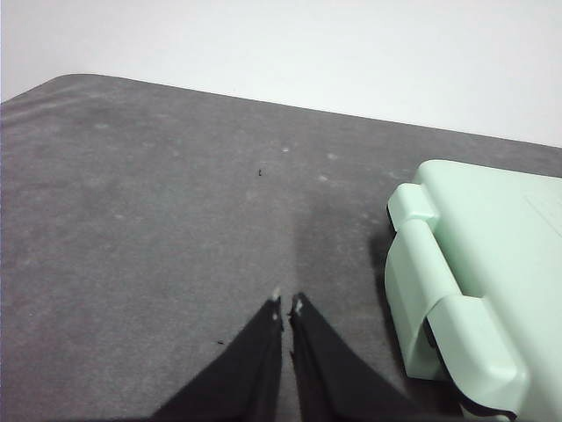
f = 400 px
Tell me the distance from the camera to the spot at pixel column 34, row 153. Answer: 42.4cm.
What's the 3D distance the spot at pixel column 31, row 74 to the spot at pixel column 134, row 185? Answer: 45.1cm.
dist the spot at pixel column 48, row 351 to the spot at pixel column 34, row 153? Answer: 26.9cm.
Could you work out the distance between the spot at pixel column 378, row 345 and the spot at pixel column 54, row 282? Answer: 22.9cm.
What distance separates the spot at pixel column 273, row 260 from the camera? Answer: 33.7cm.
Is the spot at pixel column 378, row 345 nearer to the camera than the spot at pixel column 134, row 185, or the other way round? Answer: The spot at pixel column 378, row 345.
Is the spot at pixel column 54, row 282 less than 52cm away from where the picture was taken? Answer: Yes.
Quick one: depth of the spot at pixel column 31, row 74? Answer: 68.3cm.
